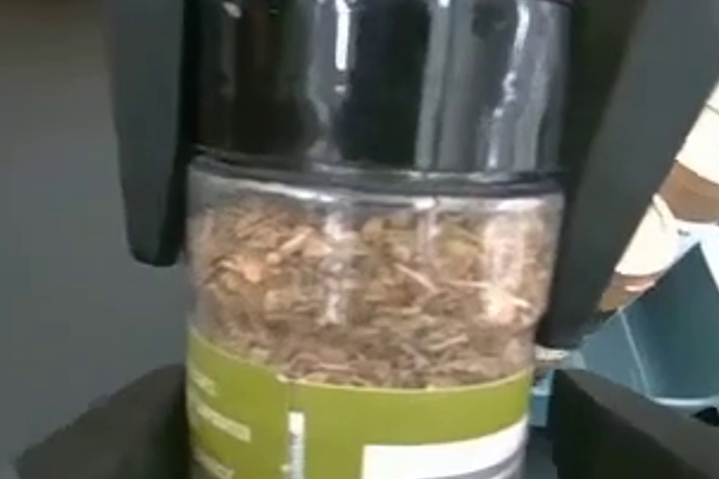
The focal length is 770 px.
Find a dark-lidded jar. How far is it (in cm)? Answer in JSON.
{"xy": [374, 196], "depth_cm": 7.4}
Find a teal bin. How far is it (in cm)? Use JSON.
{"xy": [703, 346], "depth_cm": 35.4}
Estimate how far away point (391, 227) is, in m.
0.07
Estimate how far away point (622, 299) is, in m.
0.27
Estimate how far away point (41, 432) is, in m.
0.29
